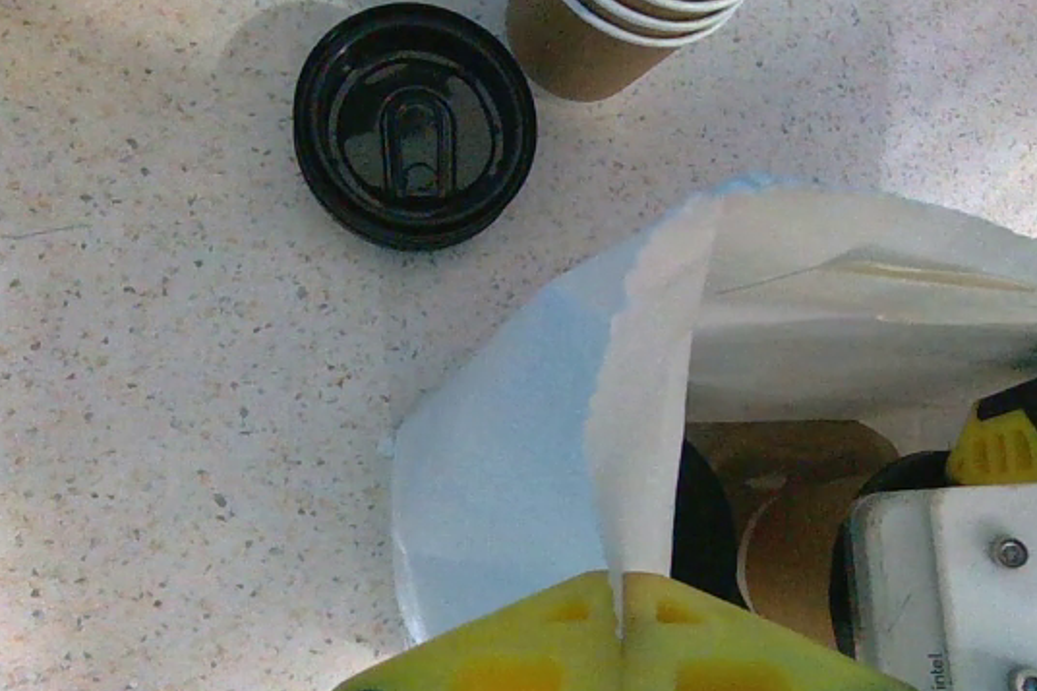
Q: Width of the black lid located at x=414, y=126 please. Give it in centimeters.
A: Approximately 9.0 cm.
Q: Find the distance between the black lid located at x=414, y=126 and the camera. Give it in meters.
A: 0.299 m.
